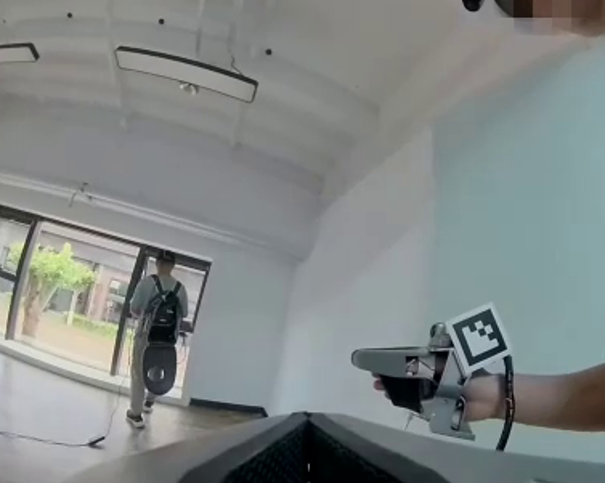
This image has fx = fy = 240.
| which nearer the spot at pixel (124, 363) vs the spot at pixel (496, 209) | the spot at pixel (496, 209) |
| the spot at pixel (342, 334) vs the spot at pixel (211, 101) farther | the spot at pixel (211, 101) |
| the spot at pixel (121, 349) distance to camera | 7.1 feet |
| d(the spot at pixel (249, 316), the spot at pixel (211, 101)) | 7.7 feet |
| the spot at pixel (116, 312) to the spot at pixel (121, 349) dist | 1.4 feet |
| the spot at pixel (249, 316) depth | 8.4 feet |
